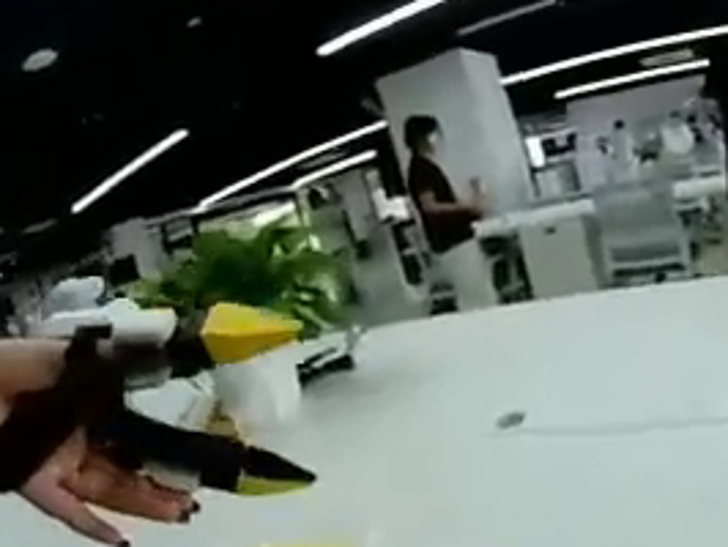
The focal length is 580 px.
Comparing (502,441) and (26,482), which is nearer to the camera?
(26,482)

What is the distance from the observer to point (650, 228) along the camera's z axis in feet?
9.449

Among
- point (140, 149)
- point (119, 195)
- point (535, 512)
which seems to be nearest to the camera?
point (535, 512)

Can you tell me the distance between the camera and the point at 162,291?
868mm

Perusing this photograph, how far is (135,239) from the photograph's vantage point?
591.8 cm

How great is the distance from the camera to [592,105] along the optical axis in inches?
224.35

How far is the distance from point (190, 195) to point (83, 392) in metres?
5.829

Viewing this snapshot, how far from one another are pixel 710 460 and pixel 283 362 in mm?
663

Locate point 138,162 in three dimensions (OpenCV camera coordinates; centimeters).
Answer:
(-224.0, -118.9, 545.4)

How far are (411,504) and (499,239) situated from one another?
3108mm

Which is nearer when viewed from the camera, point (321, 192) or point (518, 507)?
point (518, 507)

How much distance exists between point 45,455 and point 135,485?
5.6 cm

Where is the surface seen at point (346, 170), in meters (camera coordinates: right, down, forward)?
(-0.184, -1.050, 5.830)

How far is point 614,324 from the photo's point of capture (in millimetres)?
863

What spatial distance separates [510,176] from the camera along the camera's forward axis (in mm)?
5483

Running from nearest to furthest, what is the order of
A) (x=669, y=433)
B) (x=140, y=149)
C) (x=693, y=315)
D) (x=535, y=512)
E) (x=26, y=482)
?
(x=26, y=482) → (x=535, y=512) → (x=669, y=433) → (x=693, y=315) → (x=140, y=149)

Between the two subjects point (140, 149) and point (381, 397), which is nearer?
point (381, 397)

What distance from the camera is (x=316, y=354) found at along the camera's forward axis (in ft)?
3.751

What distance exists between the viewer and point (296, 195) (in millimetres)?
5796

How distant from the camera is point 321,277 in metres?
0.941

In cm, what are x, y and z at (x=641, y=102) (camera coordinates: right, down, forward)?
(285.8, -194.8, 547.8)

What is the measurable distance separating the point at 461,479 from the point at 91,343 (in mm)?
374

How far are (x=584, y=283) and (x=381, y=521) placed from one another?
289.5 cm
